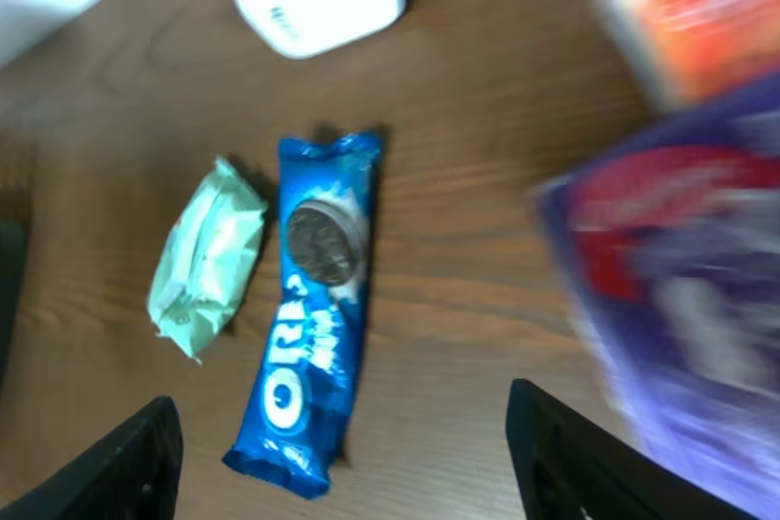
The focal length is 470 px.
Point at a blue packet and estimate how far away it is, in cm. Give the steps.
Location: (285, 449)
Endpoints: (279, 484), (340, 138)
Size in the image = √((340 - 279)² + (484 - 138)²) = 351 px
Actual size ≈ 18.6 cm
Distance = focal length × actual size / size in the image = 470 × 18.6 / 351 = 24.9 cm
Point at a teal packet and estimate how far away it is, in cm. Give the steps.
Location: (214, 237)
Endpoints: (176, 342), (240, 176)
Size in the image = √((240 - 176)² + (342 - 176)²) = 178 px
Actual size ≈ 11.3 cm
Distance = focal length × actual size / size in the image = 470 × 11.3 / 178 = 29.8 cm
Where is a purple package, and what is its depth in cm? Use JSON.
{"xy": [670, 217], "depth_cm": 13.8}
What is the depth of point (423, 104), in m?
0.26
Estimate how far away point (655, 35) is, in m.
0.17
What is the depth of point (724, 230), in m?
0.13
